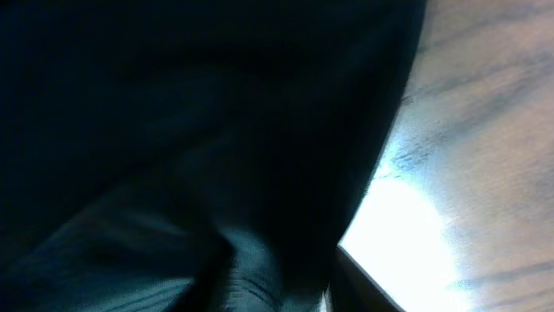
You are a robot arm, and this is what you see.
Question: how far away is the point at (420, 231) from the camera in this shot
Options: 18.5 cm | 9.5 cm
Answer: 9.5 cm

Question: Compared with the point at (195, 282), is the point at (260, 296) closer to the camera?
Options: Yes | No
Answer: No

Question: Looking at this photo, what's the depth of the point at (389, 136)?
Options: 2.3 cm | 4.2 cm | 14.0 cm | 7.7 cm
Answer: 7.7 cm

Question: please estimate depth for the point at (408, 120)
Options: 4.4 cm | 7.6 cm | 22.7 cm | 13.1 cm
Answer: 7.6 cm

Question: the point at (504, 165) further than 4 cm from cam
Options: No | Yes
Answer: Yes

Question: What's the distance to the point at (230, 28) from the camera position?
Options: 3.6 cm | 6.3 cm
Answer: 6.3 cm

